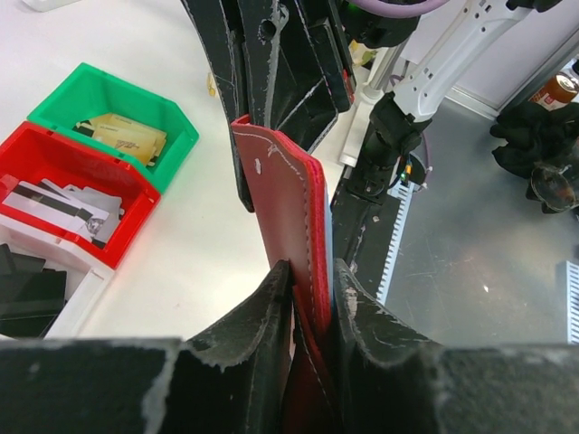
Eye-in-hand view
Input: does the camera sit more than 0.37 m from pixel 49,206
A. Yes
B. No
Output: A. Yes
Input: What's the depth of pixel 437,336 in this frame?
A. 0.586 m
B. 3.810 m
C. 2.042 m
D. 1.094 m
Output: A. 0.586 m
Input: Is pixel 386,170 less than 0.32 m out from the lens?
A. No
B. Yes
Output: A. No
